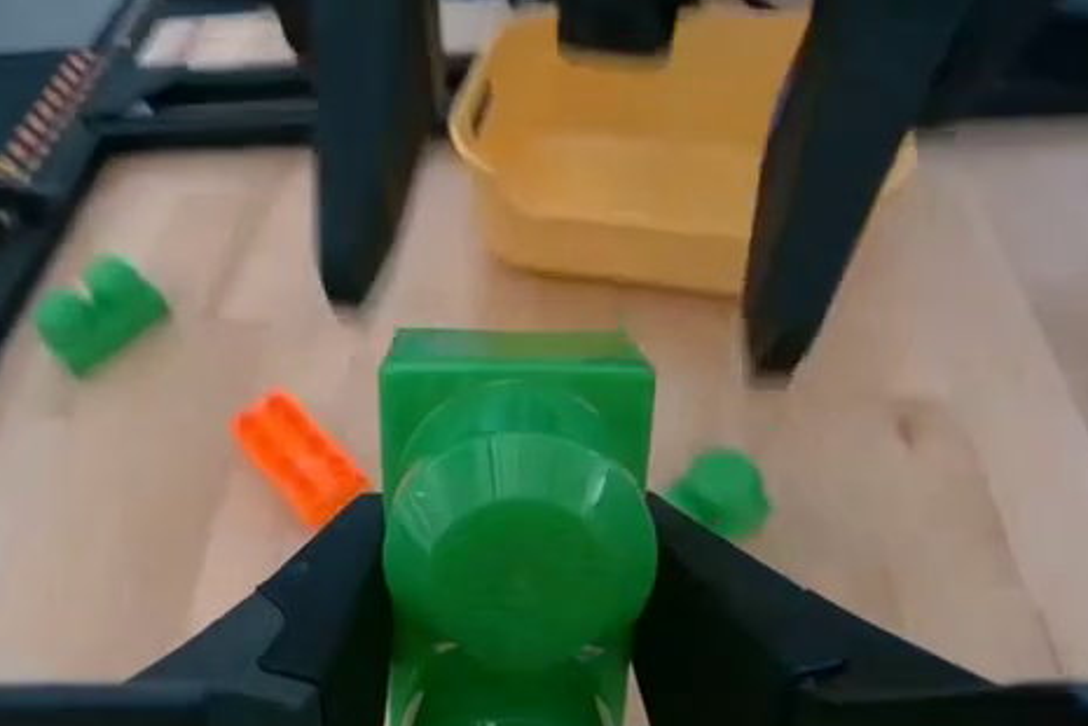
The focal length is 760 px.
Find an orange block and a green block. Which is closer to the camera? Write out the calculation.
Orange block: pixel (303, 462), depth ≈ 33.6 cm
Green block: pixel (90, 324), depth ≈ 39.7 cm
Compare the depths: 33.6 < 39.7
Answer: orange block
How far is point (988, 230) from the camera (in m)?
0.392
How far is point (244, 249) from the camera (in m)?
0.455
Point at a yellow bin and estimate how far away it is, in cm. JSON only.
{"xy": [609, 148], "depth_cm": 45.6}
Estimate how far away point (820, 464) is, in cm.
32.6
